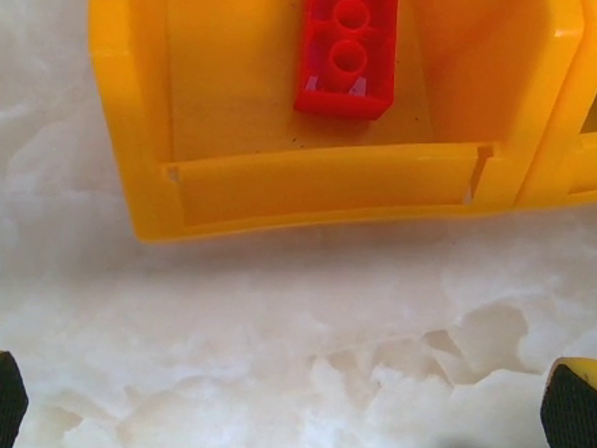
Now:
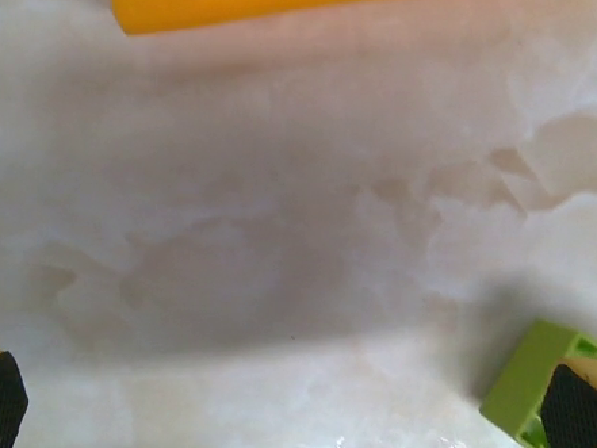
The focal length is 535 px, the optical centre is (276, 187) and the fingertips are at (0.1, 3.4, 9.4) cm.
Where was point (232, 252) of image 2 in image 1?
[209, 406]
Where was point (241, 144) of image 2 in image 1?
[224, 317]
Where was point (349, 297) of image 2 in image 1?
out of view
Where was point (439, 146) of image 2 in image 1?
[383, 326]
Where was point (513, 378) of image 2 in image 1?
out of view
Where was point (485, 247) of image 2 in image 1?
[418, 412]
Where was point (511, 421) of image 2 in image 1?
out of view
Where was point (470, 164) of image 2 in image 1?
[408, 342]
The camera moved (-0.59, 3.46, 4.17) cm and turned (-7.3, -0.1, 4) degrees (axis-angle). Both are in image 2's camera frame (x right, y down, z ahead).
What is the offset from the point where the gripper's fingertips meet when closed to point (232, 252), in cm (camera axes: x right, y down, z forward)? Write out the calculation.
Match in image 1: (209, 406)
Lens distortion: small
Corrected for the turn = (209, 406) rotated by (7.3, 0.1, -4) degrees = (225, 334)
Shift in y = 334 - 252 = 82 px
Pixels from centre = 334 - 187 = 147 px
Depth = (focal length * move down - pixels from centre * move ahead) / shift = (535 * 3.46 - 147 * 4.17) / 82 = (1851.1 - 612.99) / 82 = 1238.11 / 82 = 15.1 cm
Right of the camera = (x - centre x) * depth / focal length = (232 - 276) * 15.1 / 535 = -1.2 cm
Down from the camera = (y - centre y) * depth / focal length = (252 - 187) * 15.1 / 535 = 1.8 cm
Offset = (right, down, depth) - fingertips = (-1.2, 1.8, 15.1) - (0.1, 3.4, 9.4) = (-1.3, -1.6, 5.7) cm
Is that point where the fingertips would close? no
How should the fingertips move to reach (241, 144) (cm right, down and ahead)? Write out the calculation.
Match in image 1: (224, 317)
Lens distortion: small
Corrected for the turn = (224, 317) rotated by (7.3, 0.1, -4) degrees = (233, 250)
Shift in y = 250 - 144 = 106 px
Pixels from centre = 250 - 187 = 63 px
Depth = (focal length * move down - pixels from centre * move ahead) / shift = (535 * 3.46 - 63 * 4.17) / 106 = (1851.1 - 262.71) / 106 = 1588.39 / 106 = 15.0 cm
Right of the camera = (x - centre x) * depth / focal length = (241 - 276) * 15.0 / 535 = -1.0 cm
Down from the camera = (y - centre y) * depth / focal length = (144 - 187) * 15.0 / 535 = -1.2 cm
Offset = (right, down, depth) - fingertips = (-1.0, -1.2, 15.0) - (0.1, 3.4, 9.4) = (-1.1, -4.6, 5.6) cm
Is that point where the fingertips would close? no
